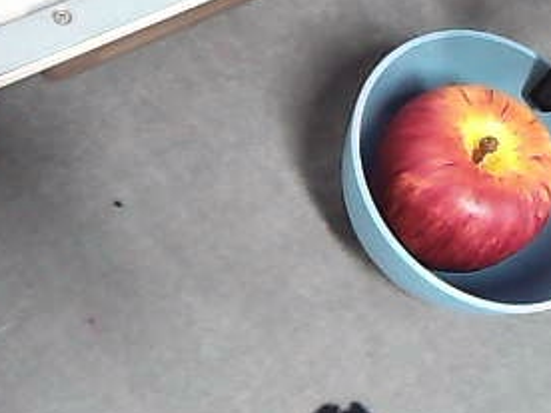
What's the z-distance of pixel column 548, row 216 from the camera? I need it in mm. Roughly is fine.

About 361 millimetres from the camera.

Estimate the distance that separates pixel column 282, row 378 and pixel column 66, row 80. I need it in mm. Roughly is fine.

Estimated: 152 millimetres.

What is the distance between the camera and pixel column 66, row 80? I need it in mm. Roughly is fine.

About 387 millimetres.

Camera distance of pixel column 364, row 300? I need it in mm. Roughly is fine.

385 millimetres from the camera.

